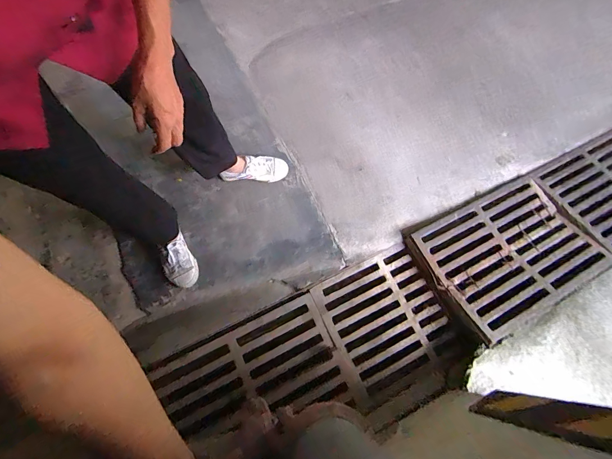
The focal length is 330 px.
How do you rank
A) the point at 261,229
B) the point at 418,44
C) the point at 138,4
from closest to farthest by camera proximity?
the point at 138,4
the point at 261,229
the point at 418,44

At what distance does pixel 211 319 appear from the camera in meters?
0.937

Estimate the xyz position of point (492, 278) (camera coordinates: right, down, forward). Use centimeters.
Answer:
(53.9, 14.3, 94.3)

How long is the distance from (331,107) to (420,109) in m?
0.351

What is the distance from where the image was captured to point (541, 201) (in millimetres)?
1068

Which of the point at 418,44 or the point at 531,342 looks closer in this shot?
the point at 531,342

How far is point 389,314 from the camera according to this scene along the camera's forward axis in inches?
37.90

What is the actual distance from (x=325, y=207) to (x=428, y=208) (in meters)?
0.341

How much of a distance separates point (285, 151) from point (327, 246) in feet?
1.246

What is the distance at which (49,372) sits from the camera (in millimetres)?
241

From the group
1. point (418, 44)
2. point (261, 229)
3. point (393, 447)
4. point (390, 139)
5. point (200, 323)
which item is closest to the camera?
point (393, 447)

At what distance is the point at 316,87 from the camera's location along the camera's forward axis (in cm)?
130.9

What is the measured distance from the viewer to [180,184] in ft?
3.645

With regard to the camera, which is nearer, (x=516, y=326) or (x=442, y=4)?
(x=516, y=326)

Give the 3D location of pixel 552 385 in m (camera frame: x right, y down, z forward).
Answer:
(0.601, 0.379, 0.801)

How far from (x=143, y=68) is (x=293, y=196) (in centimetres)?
68.6

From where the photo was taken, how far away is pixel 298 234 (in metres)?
1.035

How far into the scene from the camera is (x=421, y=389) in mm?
861

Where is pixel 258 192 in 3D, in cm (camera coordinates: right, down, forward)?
(-16.2, -12.4, 110.1)

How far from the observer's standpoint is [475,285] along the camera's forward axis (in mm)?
931

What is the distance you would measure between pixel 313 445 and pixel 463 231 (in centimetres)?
73.5

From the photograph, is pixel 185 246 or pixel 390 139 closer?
pixel 185 246

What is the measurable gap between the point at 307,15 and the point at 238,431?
162.4cm
